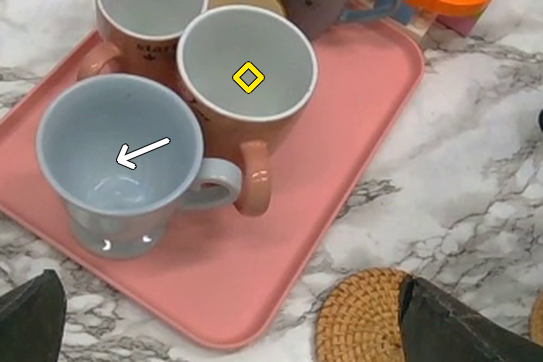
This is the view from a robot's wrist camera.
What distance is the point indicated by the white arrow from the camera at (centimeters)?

39.2

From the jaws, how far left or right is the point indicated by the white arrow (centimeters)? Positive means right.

-7.8

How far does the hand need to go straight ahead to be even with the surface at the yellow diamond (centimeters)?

23.8

